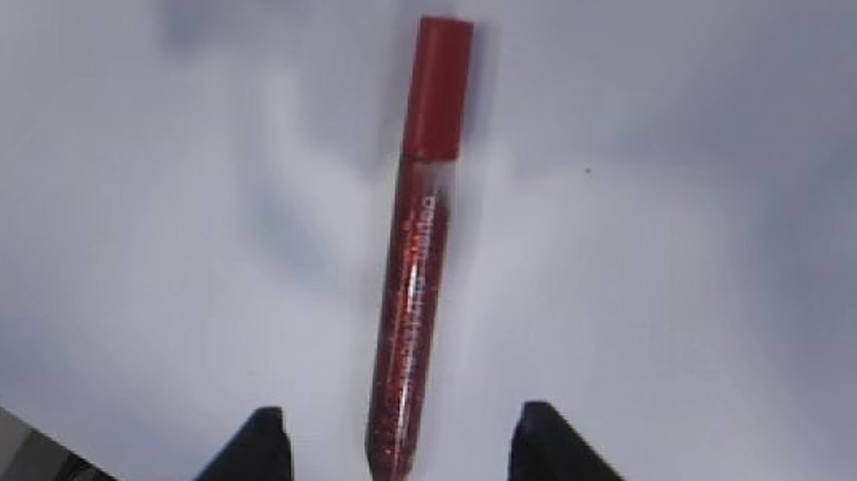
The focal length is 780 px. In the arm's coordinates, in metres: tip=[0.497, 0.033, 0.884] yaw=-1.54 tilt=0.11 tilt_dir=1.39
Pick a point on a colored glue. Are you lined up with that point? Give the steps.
Colored glue: at (416, 277)
Going straight down, the gripper lands at: (424, 241)
Error right in the picture ≈ -0.002 m
Error up in the picture ≈ -0.009 m
Picture right, in the arm's axes = (cos(yaw), sin(yaw)) = (cos(-1.54), sin(-1.54)) = (0.031, -1.000)
Picture up, in the arm's axes = (-sin(yaw), cos(yaw)) = (1.000, 0.031)
Move = error right × picture right + error up × picture up = -0.002 × (0.031, -1.000) + (-0.009) × (1.000, 0.031) = (-0.009, 0.002) m
New position = tip + move = (0.497, 0.033) + (-0.009, 0.002) = (0.488, 0.035) m
Length of the move = √((-0.009)² + 0.002²) = 0.009 m
Lined up (within 0.02 m)? 0.009 < 0.02, so yes
